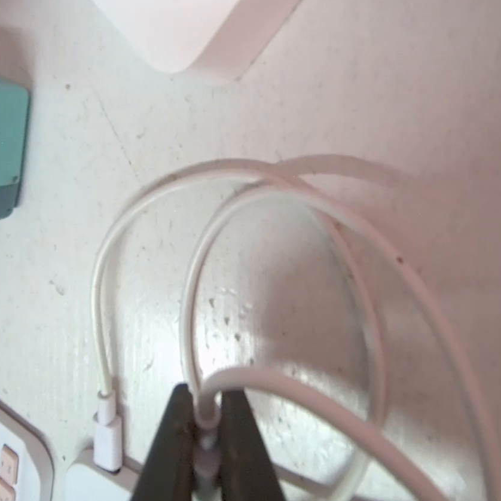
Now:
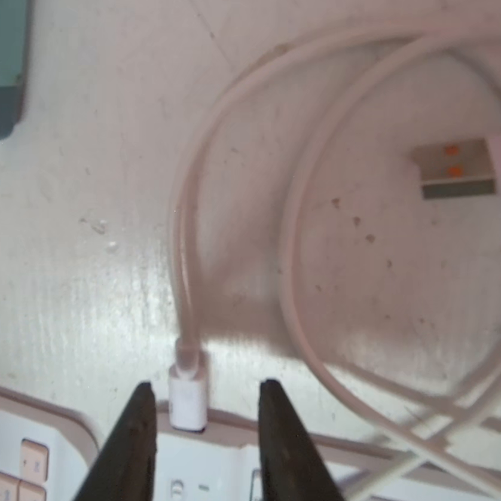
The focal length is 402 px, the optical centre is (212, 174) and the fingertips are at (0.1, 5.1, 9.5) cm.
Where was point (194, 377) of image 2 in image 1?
[109, 424]
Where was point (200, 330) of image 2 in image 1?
[119, 387]
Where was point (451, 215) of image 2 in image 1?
[296, 330]
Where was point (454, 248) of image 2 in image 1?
[301, 359]
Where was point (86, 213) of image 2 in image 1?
[53, 277]
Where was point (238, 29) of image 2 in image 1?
[146, 160]
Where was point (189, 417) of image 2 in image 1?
[106, 458]
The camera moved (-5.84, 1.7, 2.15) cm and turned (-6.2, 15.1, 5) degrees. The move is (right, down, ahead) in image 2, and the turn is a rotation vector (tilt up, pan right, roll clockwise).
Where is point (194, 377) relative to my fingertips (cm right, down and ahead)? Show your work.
In image 1: (109, 424)
Lens distortion: small
With the camera's turn undone = (109, 424) rotated by (6.2, -15.1, -5) degrees = (18, 401)
Parallax in x = 18 − 194 = -176 px
Pixels from centre = 18 − 212 = -194 px
Depth = (focal length × move right − pixels from centre × move ahead) / parallax = (402 × (-5.84) − (-194) × 2.15) / (-176) = (-2347.68 − (-417.1)) / (-176) = -1930.58 / (-176) = 11.0 cm
Right of the camera ≈ -0.5 cm
Down from the camera ≈ 5.2 cm
From the fingertips = (right, down, depth) − fingertips = (-0.5, 5.2, 11.0) − (0.1, 5.1, 9.5) = (-0.6, 0.1, 1.5) cm
Between the fingers? maybe
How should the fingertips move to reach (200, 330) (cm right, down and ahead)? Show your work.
In image 1: (119, 387)
Lens distortion: small
With the camera's turn undone = (119, 387) rotated by (6.2, -15.1, -5) degrees = (25, 363)
Parallax in x = 25 − 200 = -175 px
Pixels from centre = 25 − 212 = -187 px
Depth = (focal length × move right − pixels from centre × move ahead) / parallax = (402 × (-5.84) − (-187) × 2.15) / (-175) = (-2347.68 − (-402.05)) / (-175) = -1945.63 / (-175) = 11.1 cm
Right of the camera ≈ -0.3 cm
Down from the camera ≈ 4.0 cm
From the fingertips = (right, down, depth) − fingertips = (-0.3, 4.0, 11.1) − (0.1, 5.1, 9.5) = (-0.4, -1.1, 1.6) cm
Between the fingers? no
